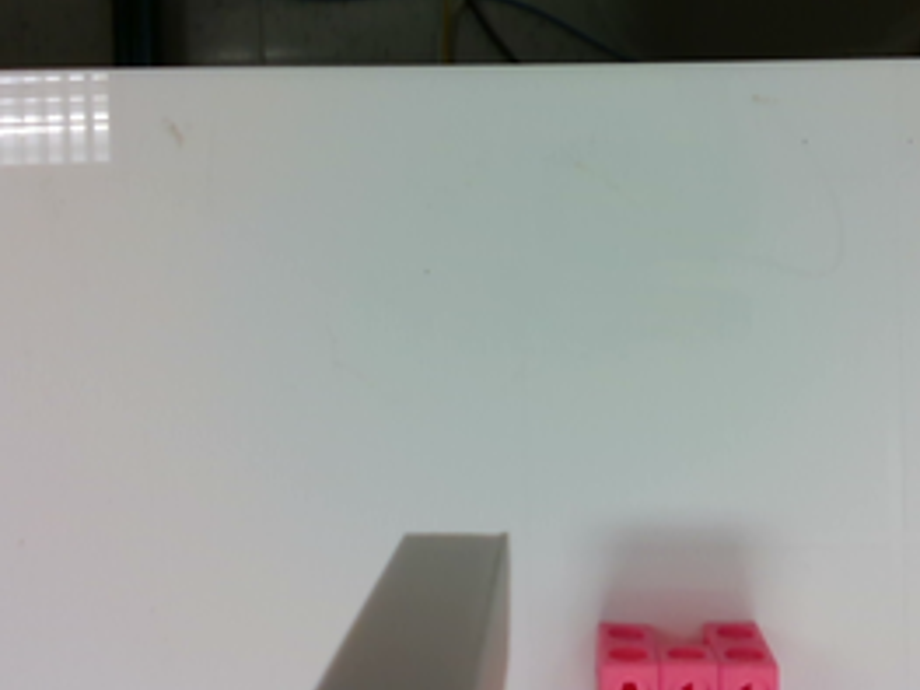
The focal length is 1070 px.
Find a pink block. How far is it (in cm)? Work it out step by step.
Position in the image: (627, 667)
Endpoints: (599, 667), (655, 667)
Apparent size = 655 − 599 = 56 px
Actual size ≈ 1.8 cm
Distance = focal length × actual size / apparent size = 1070 × 1.8 / 56 = 34.4 cm
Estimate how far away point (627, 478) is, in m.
0.39
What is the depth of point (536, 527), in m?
0.39
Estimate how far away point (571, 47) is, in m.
1.32
